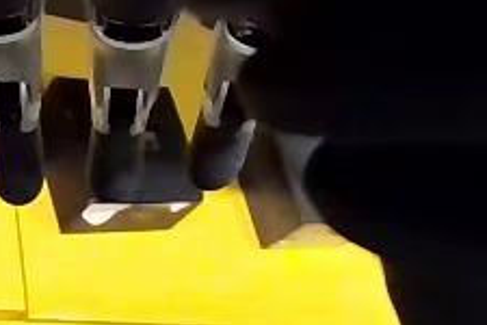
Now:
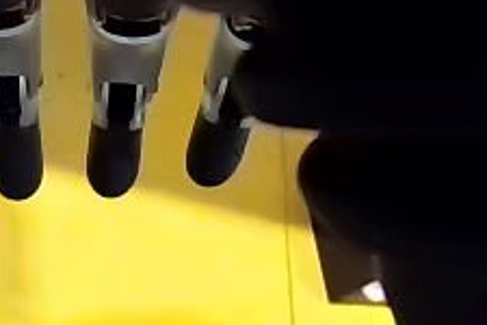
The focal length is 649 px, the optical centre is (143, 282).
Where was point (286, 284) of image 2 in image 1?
[23, 222]
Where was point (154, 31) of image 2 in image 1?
on the gripper
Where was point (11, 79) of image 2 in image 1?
on the gripper
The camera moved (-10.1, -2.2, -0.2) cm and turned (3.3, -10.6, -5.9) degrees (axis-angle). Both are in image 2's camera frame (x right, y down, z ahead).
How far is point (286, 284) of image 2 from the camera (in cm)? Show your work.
In image 1: (23, 222)
Lens distortion: small
Without the rotation = (23, 222) rotated by (-3.3, 10.6, 5.9) degrees = (149, 255)
Shift in x = 149 - 286 = -137 px
Pixels from centre = 149 - 143 = 6 px
Depth = (focal length · move right - pixels from centre · move ahead) / shift = (649 · (-10.1) - 6 · (-0.2)) / (-137) = (-6554.9 - (-1.2)) / (-137) = -6553.7 / (-137) = 47.8 cm
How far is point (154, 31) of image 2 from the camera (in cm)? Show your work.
In image 1: it moves with the camera, so can't triangulate
Estimated depth ≈ 13.6 cm
